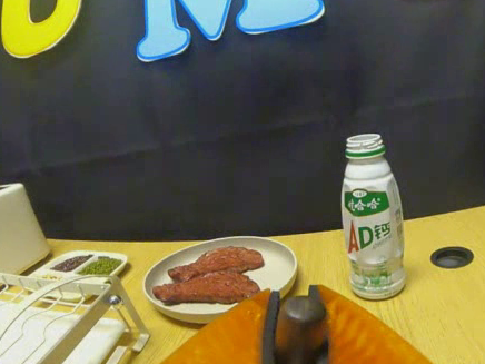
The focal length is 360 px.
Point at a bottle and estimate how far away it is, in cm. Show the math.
Location: (373, 223)
Edges: (343, 219), (402, 214)
Span in the image = √((402 − 343)² + (219 − 214)²) = 59 px
Physical span ≈ 5.7 cm
Distance = focal length × physical span / span in the image = 360 × 5.7 / 59 = 34.8 cm
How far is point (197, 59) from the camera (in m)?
0.589
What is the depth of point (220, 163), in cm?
60.6
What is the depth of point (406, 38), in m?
0.547
